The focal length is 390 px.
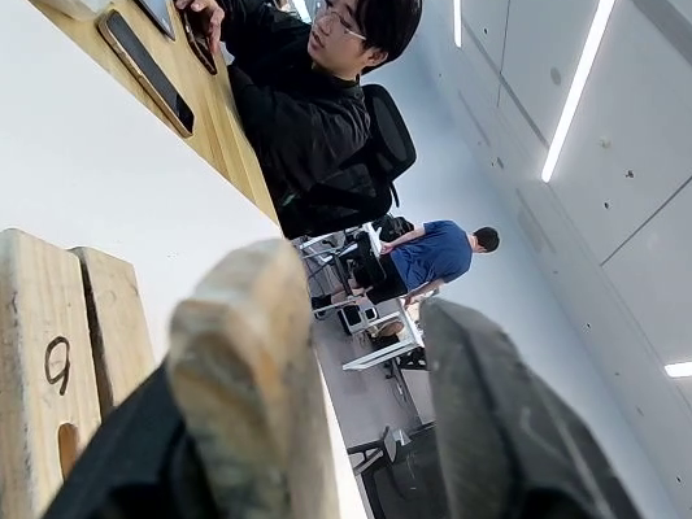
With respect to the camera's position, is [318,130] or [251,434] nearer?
[251,434]

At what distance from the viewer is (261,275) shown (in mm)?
65

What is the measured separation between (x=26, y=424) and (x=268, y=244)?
0.150 m

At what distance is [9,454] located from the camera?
149 millimetres

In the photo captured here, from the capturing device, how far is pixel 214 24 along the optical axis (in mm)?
783

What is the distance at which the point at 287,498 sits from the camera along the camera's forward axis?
65mm

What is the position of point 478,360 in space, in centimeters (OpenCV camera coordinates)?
(2.3, 1.7, 6.8)

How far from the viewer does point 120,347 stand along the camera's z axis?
0.698 feet

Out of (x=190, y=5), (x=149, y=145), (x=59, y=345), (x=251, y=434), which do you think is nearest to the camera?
(x=251, y=434)

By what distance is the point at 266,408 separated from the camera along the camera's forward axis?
2.40 inches

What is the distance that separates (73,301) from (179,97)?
44.8 centimetres

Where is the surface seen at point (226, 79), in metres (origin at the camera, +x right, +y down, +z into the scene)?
(-0.263, -0.395, 0.867)

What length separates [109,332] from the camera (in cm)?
21.0

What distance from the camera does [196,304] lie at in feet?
0.193

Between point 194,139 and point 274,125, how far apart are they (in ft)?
0.990

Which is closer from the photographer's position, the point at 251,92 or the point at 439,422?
the point at 439,422

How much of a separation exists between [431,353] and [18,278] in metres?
0.191

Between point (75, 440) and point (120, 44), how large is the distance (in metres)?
0.454

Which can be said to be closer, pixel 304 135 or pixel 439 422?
pixel 439 422

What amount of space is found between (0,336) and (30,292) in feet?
0.072

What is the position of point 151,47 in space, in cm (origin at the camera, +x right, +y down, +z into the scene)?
(-27.5, -29.9, 55.4)

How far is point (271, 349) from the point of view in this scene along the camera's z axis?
0.062 meters

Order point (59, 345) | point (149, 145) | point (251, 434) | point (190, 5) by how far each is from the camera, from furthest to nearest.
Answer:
point (190, 5), point (149, 145), point (59, 345), point (251, 434)
